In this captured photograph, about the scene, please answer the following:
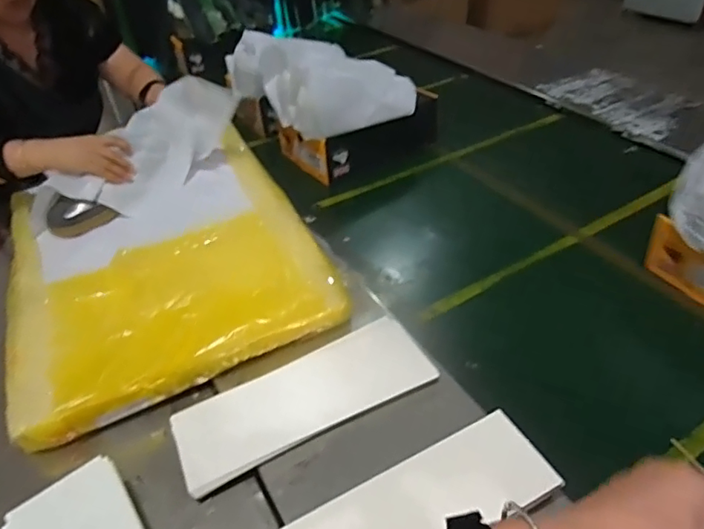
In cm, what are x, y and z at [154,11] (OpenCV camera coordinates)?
(-68.1, -87.0, 184.1)

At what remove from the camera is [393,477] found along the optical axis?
564 mm

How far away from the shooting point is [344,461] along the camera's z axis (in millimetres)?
631

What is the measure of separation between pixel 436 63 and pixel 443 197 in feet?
2.71

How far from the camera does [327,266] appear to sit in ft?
2.72

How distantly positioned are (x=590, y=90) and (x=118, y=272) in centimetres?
123.3

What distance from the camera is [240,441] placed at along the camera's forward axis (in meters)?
0.64

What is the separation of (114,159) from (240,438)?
617 millimetres

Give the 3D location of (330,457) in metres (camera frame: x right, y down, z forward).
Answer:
(-0.025, 0.228, 0.634)

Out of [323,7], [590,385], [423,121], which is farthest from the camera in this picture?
[323,7]

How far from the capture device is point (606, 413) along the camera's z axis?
79.7cm

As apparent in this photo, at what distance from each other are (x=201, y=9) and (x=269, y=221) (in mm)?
1134

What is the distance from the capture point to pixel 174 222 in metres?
1.06

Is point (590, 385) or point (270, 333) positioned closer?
point (270, 333)

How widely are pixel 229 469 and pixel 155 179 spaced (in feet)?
2.11

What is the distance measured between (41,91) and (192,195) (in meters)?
0.42

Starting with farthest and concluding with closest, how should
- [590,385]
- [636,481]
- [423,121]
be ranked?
[423,121] → [590,385] → [636,481]

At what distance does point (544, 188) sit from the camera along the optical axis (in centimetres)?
118.8

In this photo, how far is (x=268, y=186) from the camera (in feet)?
3.35

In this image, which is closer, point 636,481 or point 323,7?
point 636,481

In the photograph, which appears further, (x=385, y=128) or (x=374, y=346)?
(x=385, y=128)

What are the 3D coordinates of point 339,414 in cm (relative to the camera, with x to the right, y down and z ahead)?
(-1.5, 18.5, 66.3)

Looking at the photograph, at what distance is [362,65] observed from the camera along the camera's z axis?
118.3 cm
